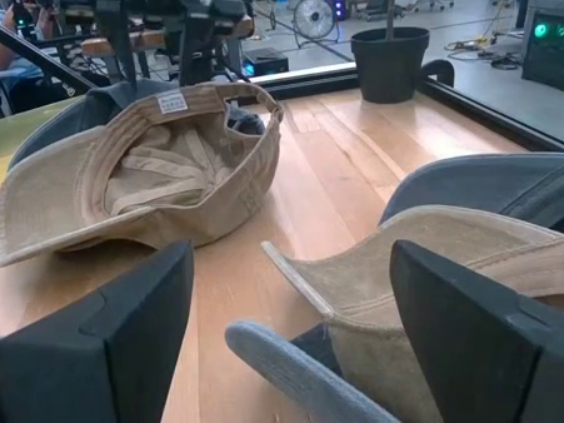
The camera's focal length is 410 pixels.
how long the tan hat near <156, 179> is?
268mm
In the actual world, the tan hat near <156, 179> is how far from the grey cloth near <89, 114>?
124mm
